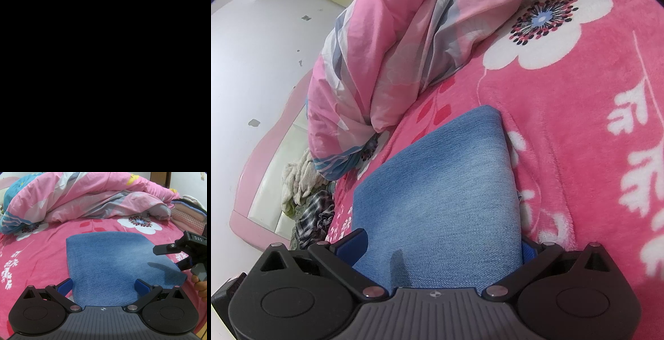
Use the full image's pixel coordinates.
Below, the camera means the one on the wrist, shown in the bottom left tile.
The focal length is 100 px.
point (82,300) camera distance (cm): 12.2
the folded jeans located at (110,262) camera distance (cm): 18.1
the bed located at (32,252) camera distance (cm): 25.8
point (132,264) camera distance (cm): 18.4
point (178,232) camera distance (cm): 44.6
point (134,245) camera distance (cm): 23.7
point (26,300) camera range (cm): 5.3
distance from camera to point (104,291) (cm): 13.3
